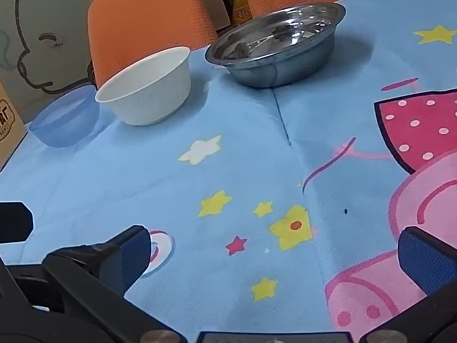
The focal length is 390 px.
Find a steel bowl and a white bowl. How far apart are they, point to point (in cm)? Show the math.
Steel bowl: pixel (264, 57), depth ≈ 32.1 cm
White bowl: pixel (154, 85), depth ≈ 34.9 cm
Offset in the image plane ≈ 10.6 cm
Depth offset = 34.9 - 32.1 = 2.8 cm
Straight-line distance = √(offset in the image plane² + depth offset²) = √(10.6² + 2.8²) = 11.0 cm
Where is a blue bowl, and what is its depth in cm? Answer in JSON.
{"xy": [70, 116], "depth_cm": 39.0}
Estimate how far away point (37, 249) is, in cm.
26.2
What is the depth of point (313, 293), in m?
0.17
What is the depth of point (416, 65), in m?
0.31
